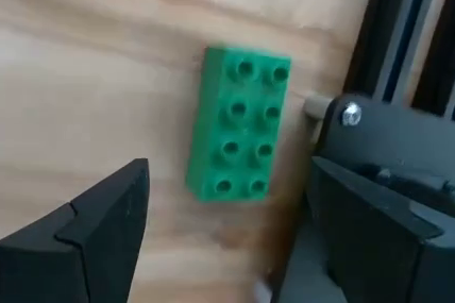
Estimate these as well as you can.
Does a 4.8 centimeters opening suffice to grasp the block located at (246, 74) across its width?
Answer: yes
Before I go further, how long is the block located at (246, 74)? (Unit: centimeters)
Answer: 6.3 centimeters
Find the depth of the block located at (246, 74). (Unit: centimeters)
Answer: 14.0 centimeters
